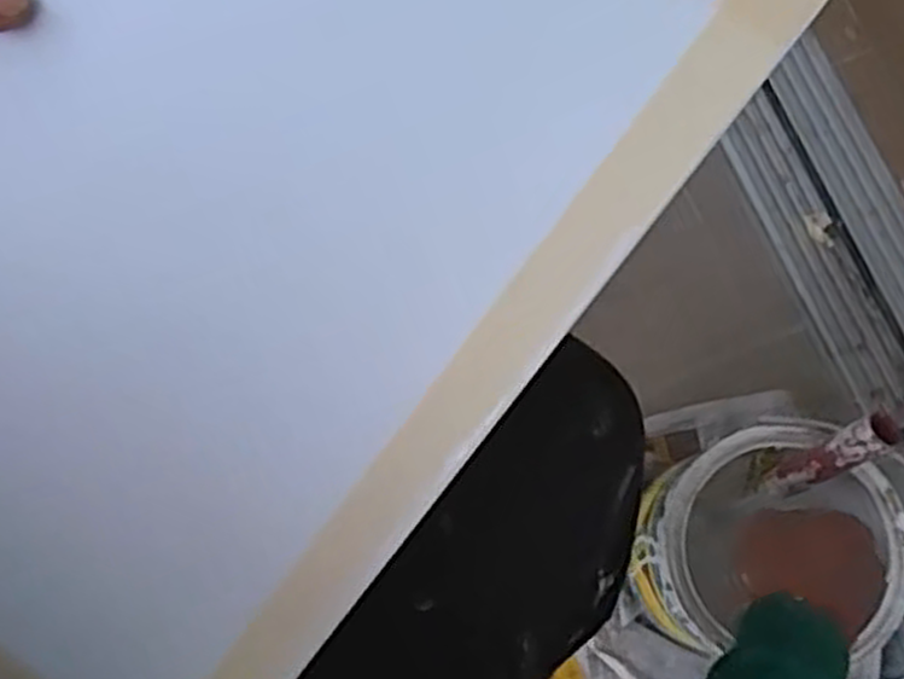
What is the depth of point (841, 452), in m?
0.63
